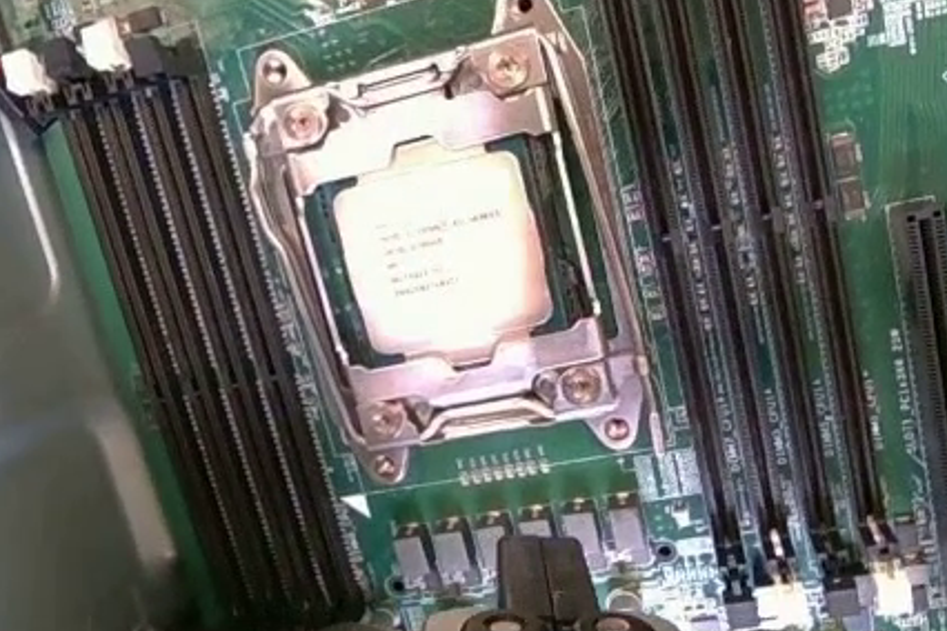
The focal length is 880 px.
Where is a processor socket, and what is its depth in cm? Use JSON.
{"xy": [432, 192], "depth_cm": 18.8}
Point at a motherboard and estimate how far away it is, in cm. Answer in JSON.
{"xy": [654, 169], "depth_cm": 18.3}
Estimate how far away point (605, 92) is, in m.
0.183
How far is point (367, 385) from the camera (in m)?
0.203
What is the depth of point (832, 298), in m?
0.183
